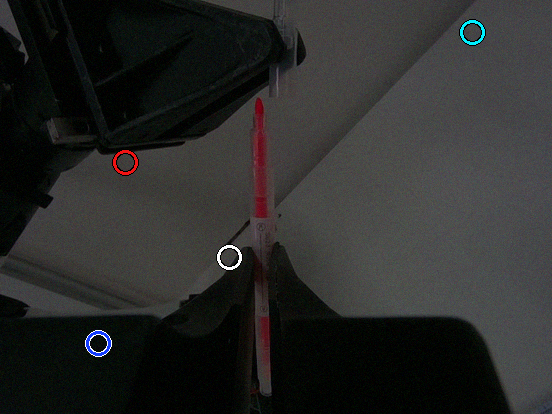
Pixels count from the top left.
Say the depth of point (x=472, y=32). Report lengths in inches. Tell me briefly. Roughly 20.3 inches.
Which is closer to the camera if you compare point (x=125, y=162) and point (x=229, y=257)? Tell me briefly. Closer: point (x=125, y=162)
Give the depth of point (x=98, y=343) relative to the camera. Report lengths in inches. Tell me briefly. 1.3 inches, roughly.
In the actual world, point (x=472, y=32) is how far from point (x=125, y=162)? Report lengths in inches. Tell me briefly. 23.4 inches or so.
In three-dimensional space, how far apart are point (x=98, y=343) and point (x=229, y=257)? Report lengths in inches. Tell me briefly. They're about 27.0 inches apart.
